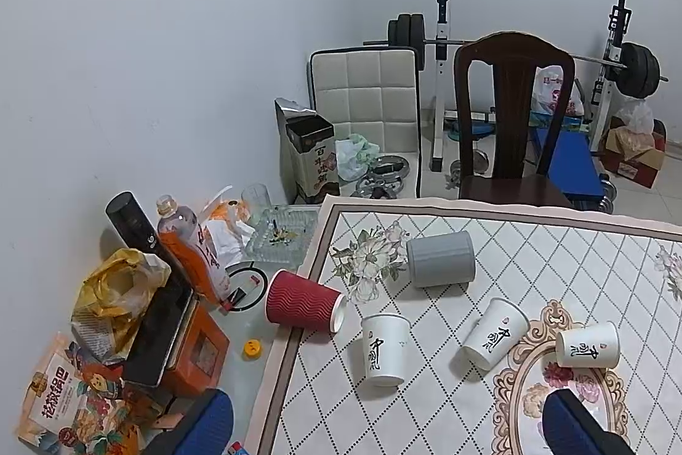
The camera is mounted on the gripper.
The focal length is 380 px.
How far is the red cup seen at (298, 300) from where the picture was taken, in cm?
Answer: I'd say 55.7 cm.
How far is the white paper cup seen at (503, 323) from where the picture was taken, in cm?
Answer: I'd say 51.4 cm.
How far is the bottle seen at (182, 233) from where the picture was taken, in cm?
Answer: I'd say 52.0 cm.
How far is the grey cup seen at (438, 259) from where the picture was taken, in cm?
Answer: I'd say 58.5 cm.
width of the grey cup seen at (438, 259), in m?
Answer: Roughly 0.107 m.
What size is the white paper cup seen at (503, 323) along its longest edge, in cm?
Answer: Around 10.1 cm long.
